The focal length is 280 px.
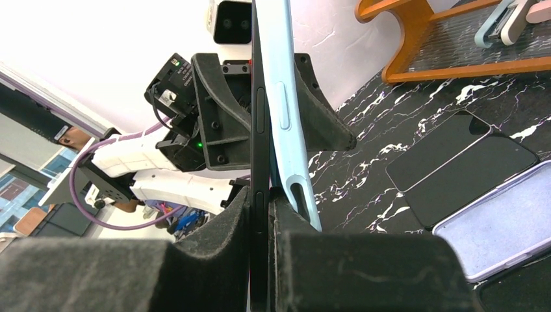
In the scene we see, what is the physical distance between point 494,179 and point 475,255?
9.7 cm

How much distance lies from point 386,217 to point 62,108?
76.6 centimetres

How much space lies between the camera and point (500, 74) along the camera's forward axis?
416mm

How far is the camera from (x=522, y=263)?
26.8 cm

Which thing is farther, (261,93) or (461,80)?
(461,80)

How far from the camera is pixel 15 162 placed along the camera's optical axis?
2.434 m

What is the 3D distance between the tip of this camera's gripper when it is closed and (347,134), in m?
0.114

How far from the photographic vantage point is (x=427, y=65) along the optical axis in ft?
1.789

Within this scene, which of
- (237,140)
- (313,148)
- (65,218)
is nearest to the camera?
(237,140)

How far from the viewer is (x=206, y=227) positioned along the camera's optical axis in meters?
0.088

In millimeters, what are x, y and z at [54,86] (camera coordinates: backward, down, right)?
(-667, -173, -530)

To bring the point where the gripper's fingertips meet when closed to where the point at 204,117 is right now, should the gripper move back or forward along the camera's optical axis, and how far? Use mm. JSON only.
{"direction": "forward", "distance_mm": 87}

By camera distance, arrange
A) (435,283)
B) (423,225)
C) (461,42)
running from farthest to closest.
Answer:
(461,42) → (423,225) → (435,283)

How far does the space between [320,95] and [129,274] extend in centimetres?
25.5

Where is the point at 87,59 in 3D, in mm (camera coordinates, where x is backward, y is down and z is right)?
(-640, -228, -433)

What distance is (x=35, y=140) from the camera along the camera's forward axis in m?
2.545

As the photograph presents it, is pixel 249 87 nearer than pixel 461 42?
Yes

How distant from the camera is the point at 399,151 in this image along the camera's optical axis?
1.567ft

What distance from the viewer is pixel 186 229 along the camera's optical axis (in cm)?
96.6

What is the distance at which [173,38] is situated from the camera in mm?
628

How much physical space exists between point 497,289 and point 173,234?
0.991m

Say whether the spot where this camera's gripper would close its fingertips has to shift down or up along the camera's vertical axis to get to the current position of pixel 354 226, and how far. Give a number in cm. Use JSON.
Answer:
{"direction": "down", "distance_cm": 9.2}

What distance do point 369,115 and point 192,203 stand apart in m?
0.403

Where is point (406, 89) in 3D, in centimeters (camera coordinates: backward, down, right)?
(-56.2, -13.9, 26.1)

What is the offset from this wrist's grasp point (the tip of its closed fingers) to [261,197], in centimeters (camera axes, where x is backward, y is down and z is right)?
(3.4, -0.2, 0.2)

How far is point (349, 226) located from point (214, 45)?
0.488m

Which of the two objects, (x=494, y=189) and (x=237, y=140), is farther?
(x=494, y=189)
